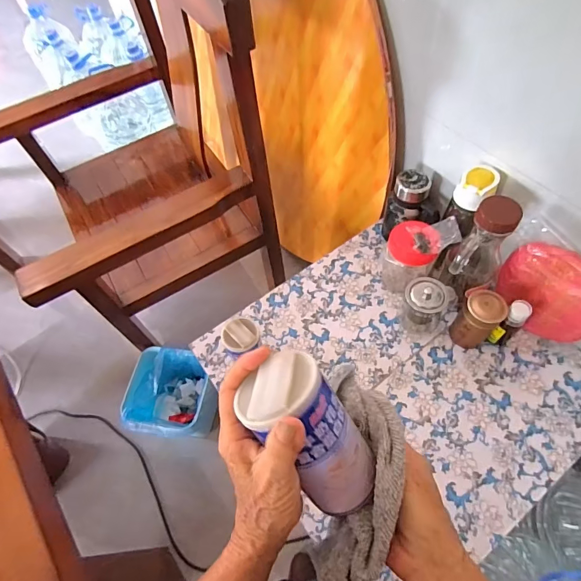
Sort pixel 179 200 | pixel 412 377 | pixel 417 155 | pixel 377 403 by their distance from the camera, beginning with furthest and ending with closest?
pixel 179 200 > pixel 417 155 > pixel 412 377 > pixel 377 403

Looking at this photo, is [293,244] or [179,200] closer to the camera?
[179,200]

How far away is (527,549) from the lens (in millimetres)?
748

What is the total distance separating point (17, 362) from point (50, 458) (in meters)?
0.51

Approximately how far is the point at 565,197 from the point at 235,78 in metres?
0.58

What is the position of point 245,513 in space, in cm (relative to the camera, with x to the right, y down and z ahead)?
(-3.2, 15.7, 27.4)

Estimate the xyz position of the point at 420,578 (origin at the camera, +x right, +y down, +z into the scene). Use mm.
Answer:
(93, 206, 279)

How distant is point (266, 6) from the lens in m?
0.89

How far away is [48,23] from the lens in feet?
6.33

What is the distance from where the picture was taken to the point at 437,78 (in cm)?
68.1

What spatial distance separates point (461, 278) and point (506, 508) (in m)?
0.41

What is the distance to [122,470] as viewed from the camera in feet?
3.88

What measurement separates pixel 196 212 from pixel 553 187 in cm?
67.7

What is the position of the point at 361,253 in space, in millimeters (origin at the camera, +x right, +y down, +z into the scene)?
(162, -85, 886)

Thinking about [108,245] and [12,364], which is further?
[12,364]

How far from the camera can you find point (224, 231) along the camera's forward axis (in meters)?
1.12

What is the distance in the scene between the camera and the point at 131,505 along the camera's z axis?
114.3cm

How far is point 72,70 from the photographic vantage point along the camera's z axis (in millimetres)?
1647

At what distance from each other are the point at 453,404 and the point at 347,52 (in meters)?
0.70

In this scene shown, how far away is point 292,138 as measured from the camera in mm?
1075

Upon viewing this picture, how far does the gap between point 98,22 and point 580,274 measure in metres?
2.27

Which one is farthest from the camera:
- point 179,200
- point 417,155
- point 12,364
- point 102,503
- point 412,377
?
point 12,364

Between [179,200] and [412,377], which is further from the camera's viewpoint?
[179,200]
